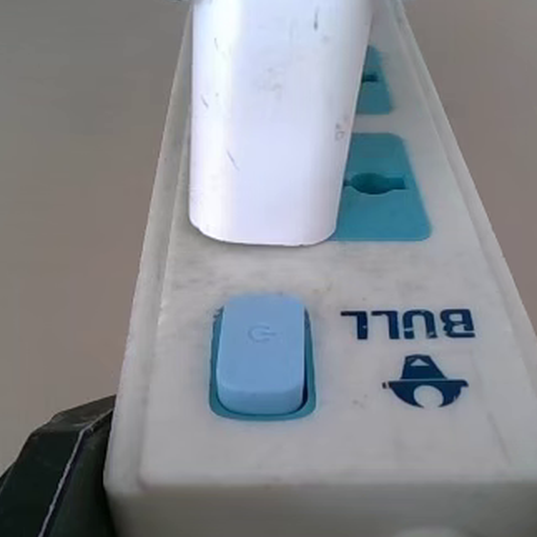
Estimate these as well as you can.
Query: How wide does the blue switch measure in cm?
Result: 1.2
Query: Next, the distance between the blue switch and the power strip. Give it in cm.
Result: 1.1
